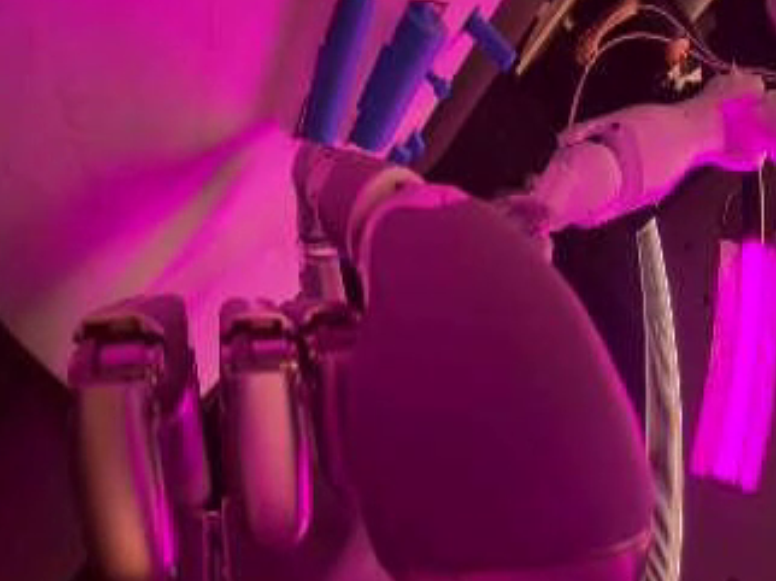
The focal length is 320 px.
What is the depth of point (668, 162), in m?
0.35
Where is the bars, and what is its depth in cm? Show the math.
Pixel: (398, 75)
Edges: (375, 66), (419, 86)
Size in the image = sqrt((419 - 375)^2 + (86 - 66)^2) = 48 px
Physical size ≈ 2.1 cm
Distance = focal length * physical size / size in the image = 320 * 2.1 / 48 = 14.0 cm
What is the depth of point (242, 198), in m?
0.14
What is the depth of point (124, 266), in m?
0.09
